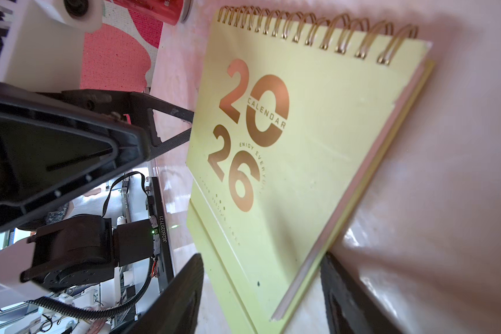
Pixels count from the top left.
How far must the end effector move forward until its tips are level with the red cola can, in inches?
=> About 7.7 inches.
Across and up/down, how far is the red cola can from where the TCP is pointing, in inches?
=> 4.2 inches left; 5.2 inches up.
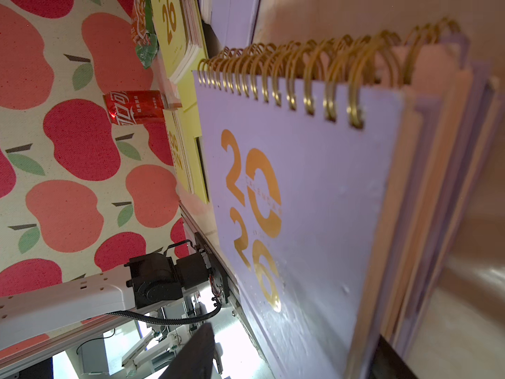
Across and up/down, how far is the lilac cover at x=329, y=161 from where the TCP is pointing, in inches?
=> 0.5 inches right; 2.7 inches up.
